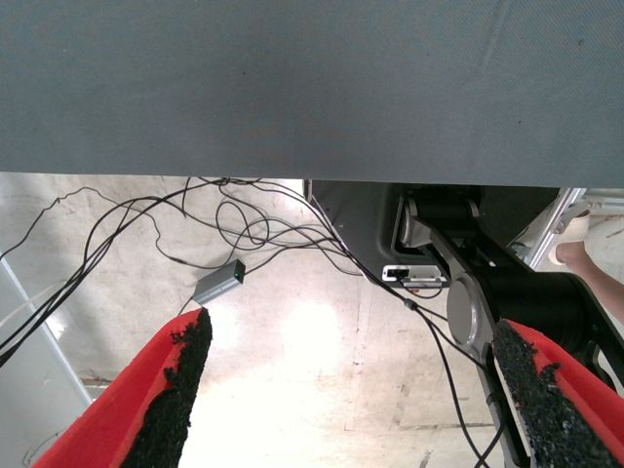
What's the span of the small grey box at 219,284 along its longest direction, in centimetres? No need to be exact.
23
